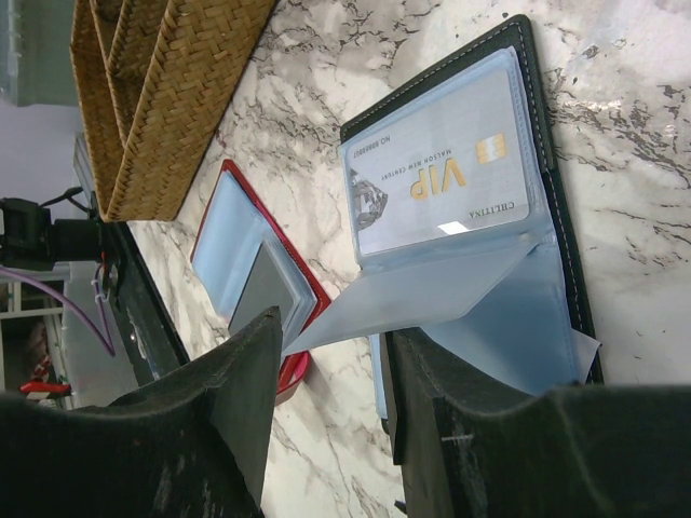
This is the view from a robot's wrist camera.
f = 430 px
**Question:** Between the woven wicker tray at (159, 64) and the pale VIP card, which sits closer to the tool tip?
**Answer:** My pick is the pale VIP card.

